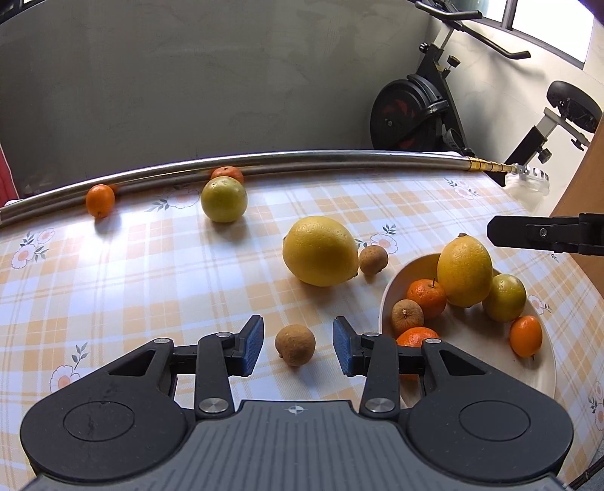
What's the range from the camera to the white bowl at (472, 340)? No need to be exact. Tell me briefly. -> About 21 centimeters.
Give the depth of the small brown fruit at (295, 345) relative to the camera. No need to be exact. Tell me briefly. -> Depth: 18 centimeters.
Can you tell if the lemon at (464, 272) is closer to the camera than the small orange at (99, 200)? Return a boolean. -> true
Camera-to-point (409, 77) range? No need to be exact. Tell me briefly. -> Looks like 101 centimeters.
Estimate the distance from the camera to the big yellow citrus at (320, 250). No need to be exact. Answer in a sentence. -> It's about 21 centimeters away.
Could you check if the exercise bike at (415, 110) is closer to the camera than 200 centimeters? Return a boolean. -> true
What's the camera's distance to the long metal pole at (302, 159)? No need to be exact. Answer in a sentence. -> I'd say 36 centimeters.
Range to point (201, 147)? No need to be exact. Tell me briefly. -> 126 centimeters or so.
